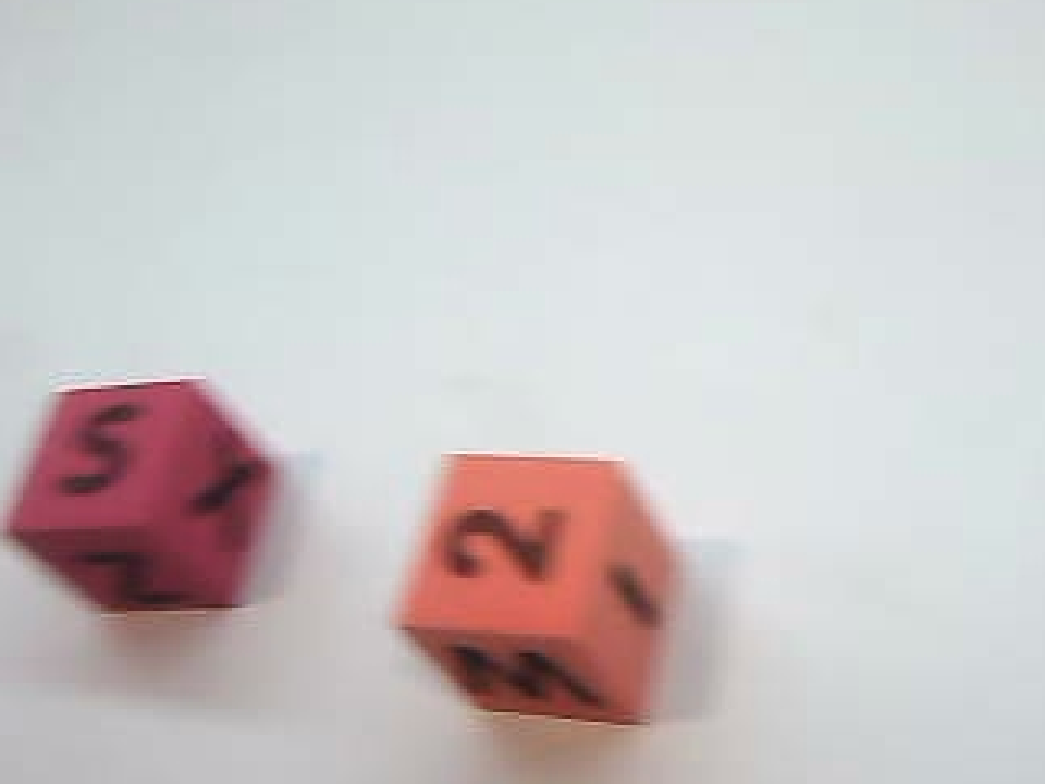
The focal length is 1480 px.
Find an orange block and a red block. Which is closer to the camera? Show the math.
Orange block: pixel (543, 583), depth ≈ 36.3 cm
Red block: pixel (145, 494), depth ≈ 41.9 cm
Compare the depths: 36.3 < 41.9
Answer: orange block
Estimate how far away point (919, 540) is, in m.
0.398
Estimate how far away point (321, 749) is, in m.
0.413
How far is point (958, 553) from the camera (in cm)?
39.2
